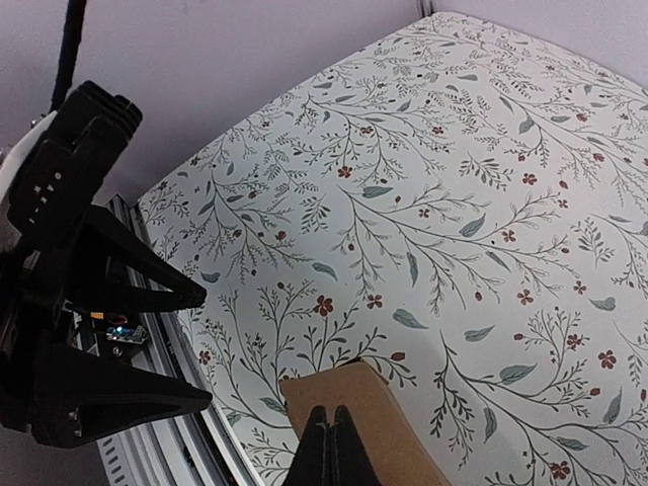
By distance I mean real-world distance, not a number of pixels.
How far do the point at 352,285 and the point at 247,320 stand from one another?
107 mm

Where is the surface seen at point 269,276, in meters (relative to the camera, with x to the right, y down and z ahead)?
(-0.056, 0.036, 0.342)

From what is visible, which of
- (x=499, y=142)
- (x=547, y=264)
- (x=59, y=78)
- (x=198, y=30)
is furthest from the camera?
(x=198, y=30)

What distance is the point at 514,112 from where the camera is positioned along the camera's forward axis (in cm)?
37.5

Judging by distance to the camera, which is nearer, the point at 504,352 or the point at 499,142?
the point at 504,352

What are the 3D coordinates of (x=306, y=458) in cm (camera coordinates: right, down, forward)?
(-0.4, 4.8, 6.5)

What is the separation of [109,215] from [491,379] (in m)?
0.279

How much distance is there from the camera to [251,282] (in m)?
0.344

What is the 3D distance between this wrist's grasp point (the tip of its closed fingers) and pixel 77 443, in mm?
120

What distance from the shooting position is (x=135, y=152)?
0.495m

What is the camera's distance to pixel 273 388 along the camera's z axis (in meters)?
0.277

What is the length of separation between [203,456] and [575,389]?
31.9 cm

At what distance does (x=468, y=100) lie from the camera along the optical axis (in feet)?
1.338

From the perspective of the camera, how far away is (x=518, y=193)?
0.312 m

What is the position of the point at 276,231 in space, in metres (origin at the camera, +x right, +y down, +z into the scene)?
(-0.052, -0.010, 0.372)

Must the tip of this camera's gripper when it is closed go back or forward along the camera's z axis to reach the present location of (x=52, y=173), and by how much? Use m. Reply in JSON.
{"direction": "back", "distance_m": 0.020}

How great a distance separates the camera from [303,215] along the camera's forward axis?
37.5 centimetres

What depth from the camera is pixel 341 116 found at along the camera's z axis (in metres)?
0.455

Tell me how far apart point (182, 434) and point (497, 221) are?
362 mm

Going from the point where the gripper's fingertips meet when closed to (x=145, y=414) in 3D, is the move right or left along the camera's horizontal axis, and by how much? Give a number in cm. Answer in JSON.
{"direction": "left", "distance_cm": 8.2}

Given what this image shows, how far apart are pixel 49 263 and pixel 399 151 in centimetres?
36.1

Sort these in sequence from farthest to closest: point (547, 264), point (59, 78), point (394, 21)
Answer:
point (394, 21) → point (547, 264) → point (59, 78)

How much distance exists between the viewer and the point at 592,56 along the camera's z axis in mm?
391

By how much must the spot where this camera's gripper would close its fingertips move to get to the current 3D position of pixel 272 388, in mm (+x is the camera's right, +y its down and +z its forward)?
(-46, 74, 184)

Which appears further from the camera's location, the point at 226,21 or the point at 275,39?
the point at 275,39

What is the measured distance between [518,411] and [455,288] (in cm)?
11.8

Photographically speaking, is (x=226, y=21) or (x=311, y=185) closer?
(x=311, y=185)
